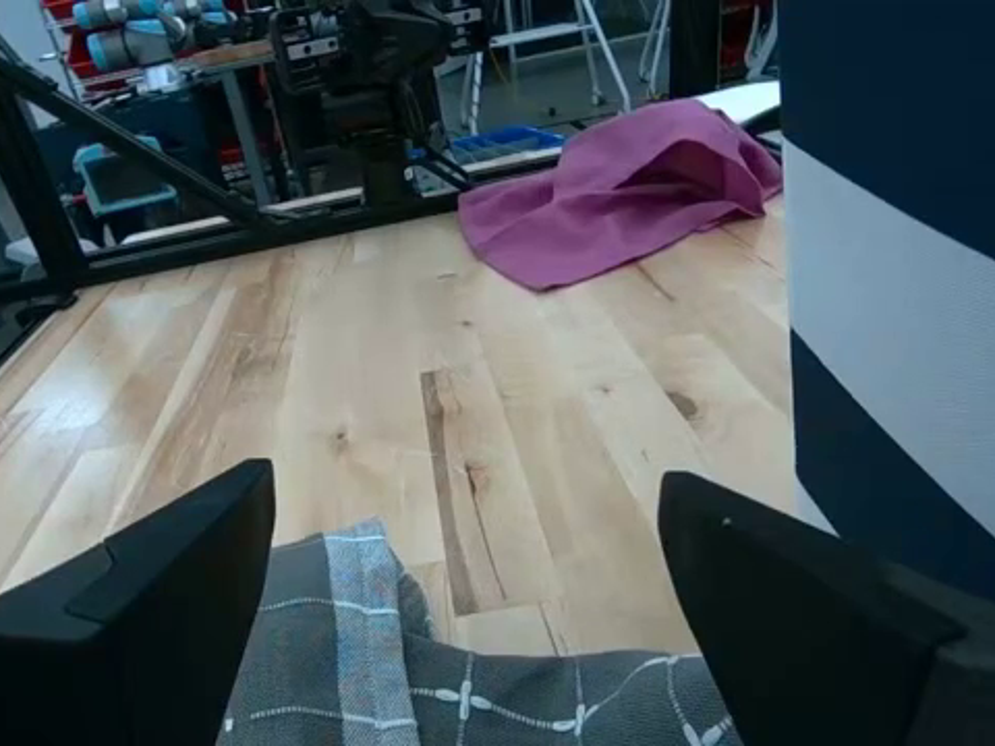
To reach the towel near (x=664, y=173) from the image centre, should the gripper move away from or towards the image's left edge? Away from.
Suppose a toy car drives from the towel near (x=664, y=173) straight to the photo's right side. Does it have to cross the middle of the photo? No.
